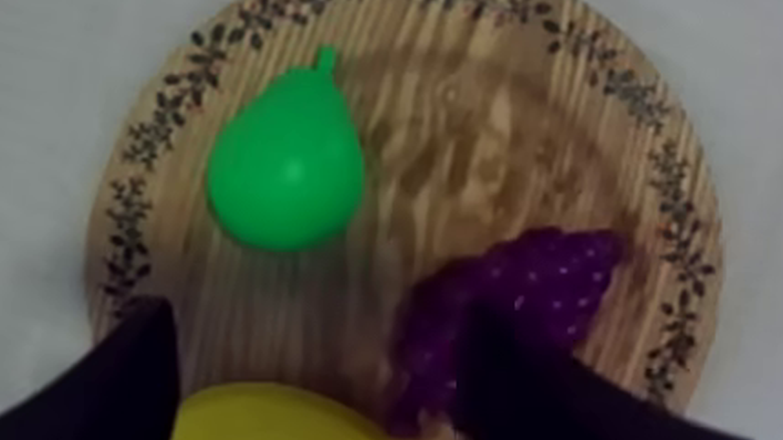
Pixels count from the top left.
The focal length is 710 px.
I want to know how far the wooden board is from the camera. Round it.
35 cm.
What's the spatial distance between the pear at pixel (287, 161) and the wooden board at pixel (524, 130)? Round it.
13 cm.
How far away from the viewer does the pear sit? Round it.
29 cm.
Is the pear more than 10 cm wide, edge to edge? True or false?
False.
